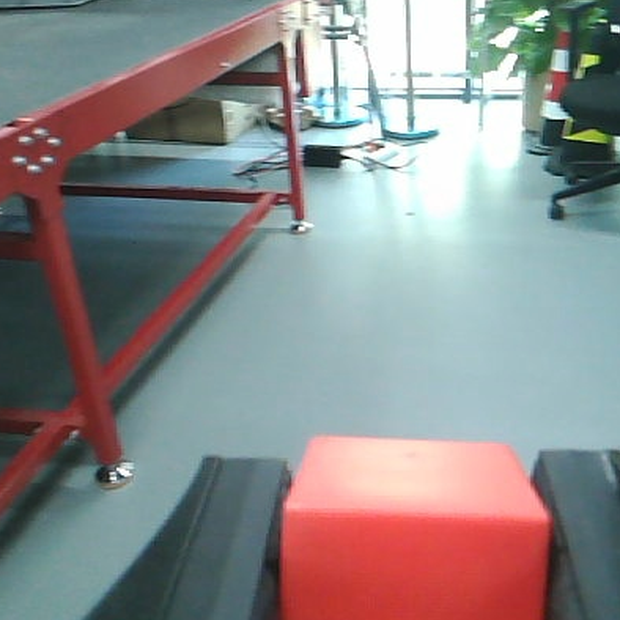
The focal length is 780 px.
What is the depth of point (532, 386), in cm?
191.9
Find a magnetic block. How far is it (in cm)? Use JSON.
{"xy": [414, 540], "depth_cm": 9.1}
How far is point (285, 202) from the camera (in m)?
2.807
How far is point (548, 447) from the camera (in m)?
1.713
